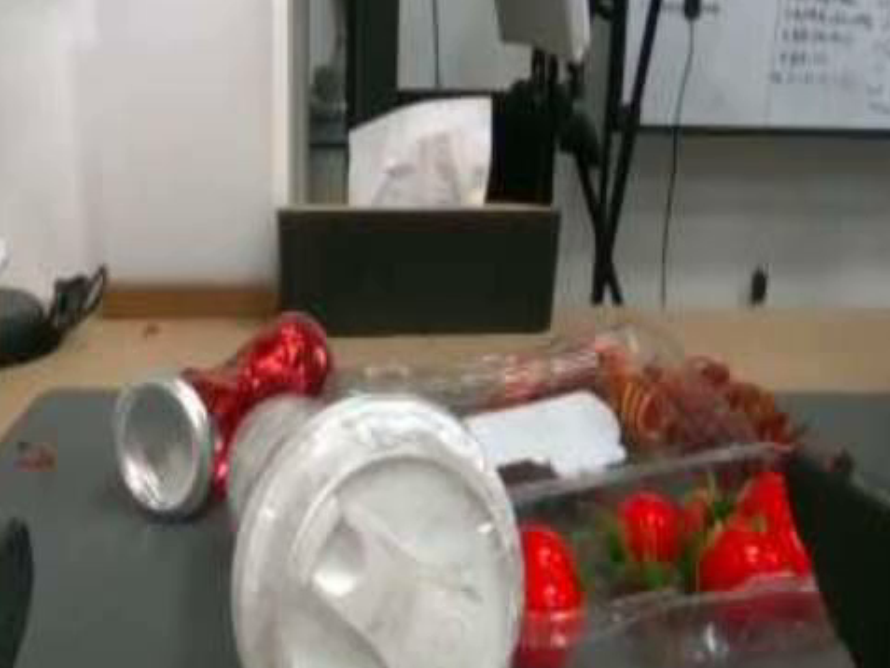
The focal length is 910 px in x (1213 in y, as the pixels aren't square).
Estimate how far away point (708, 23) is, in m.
2.510
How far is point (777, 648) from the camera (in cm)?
35.3
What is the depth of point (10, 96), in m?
0.827
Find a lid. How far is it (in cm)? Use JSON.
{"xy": [379, 583], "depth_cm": 26.5}
